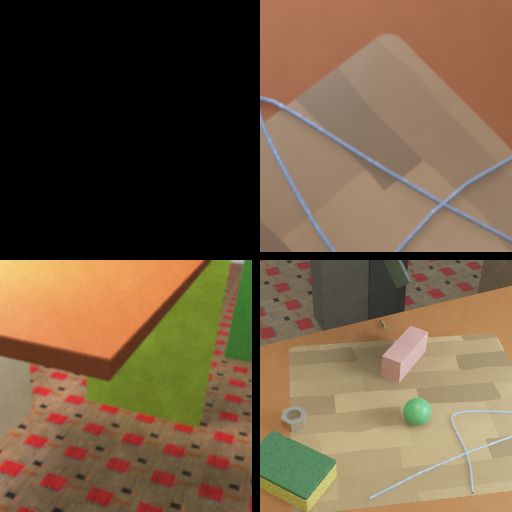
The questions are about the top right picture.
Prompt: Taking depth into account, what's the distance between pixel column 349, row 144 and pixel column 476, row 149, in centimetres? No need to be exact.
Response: 9cm

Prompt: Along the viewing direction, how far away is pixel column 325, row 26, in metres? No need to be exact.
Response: I'd estimate 0.44m.

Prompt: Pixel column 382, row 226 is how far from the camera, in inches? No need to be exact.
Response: The camera is 15in from pixel column 382, row 226.

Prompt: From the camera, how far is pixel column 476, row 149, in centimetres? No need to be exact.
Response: 40cm from the camera.

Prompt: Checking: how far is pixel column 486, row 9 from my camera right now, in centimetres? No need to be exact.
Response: It's about 44cm away.

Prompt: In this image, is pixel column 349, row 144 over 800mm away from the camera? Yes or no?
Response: No.

